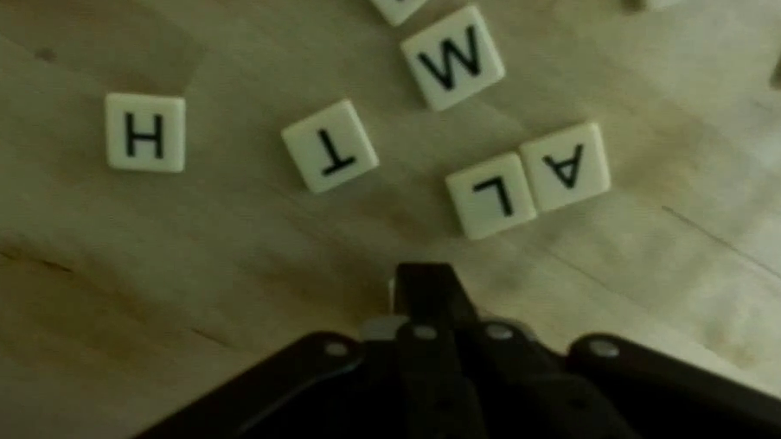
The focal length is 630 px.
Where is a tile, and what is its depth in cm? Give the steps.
Pixel: (453, 57)
Edges: (415, 77), (491, 40)
Span in the image = √((491 - 415)² + (77 - 40)²) = 85 px
Real span ≈ 1.9 cm
Depth = focal length · real span / span in the image = 630 · 1.9 / 85 = 14.1 cm
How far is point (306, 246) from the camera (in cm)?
17.2
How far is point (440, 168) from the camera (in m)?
0.163
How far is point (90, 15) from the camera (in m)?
0.150
